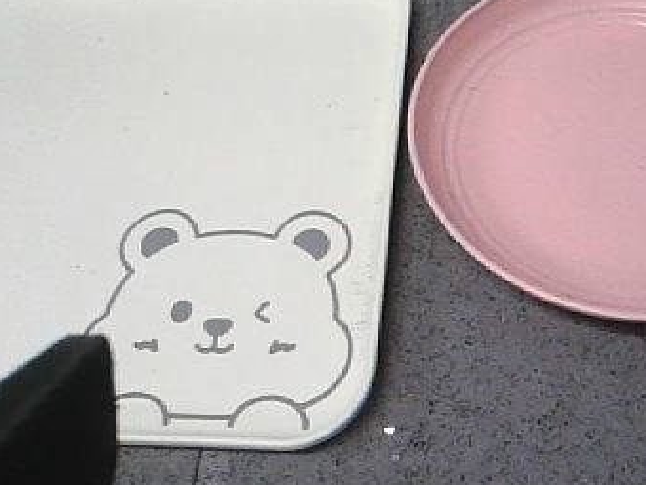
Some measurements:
Horizontally, the cream-white rectangular tray at <139, 155> is offset from the gripper to the left.
The forward distance from the fingertips along the gripper's axis to the cream-white rectangular tray at <139, 155> is thirty-three centimetres.
From the hand's current position, the pink plate at <637, 135> is to the right.
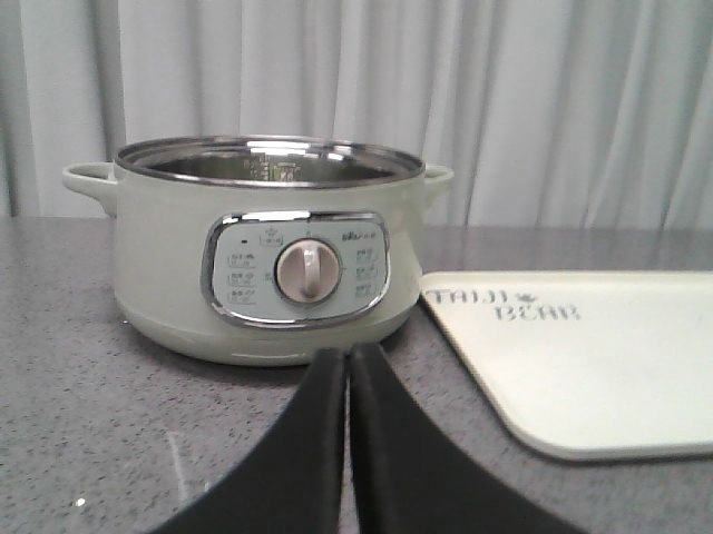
Horizontally, the cream-white rectangular tray at <593, 362> is offset from the gripper to the right.
The forward distance from the fingertips along the gripper's axis to the cream-white rectangular tray at <593, 362> is twenty-five centimetres.
